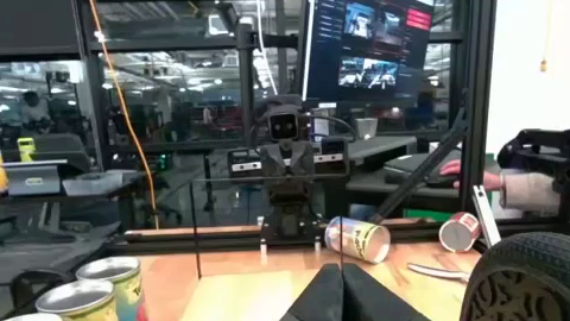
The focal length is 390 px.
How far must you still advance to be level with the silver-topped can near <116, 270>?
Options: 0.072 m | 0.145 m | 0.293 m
0.293 m
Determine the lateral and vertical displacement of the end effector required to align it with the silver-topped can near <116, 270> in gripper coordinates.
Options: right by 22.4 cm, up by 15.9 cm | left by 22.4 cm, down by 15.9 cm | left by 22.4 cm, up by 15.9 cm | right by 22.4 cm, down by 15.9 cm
left by 22.4 cm, down by 15.9 cm
